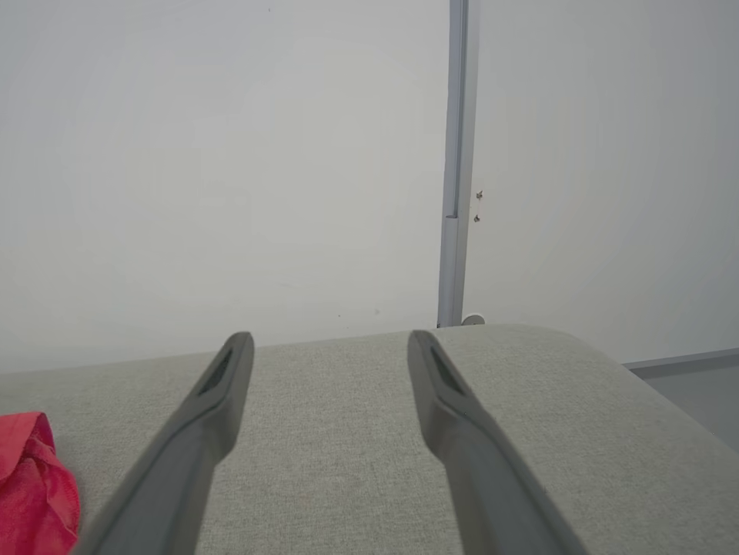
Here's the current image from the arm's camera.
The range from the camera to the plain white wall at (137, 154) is 0.492 metres.
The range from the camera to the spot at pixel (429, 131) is 0.567 metres.
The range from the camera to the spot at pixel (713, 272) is 0.841 metres.
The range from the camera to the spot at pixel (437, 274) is 0.641 metres.
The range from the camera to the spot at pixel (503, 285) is 0.754 metres.
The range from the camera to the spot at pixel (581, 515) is 0.234 metres.
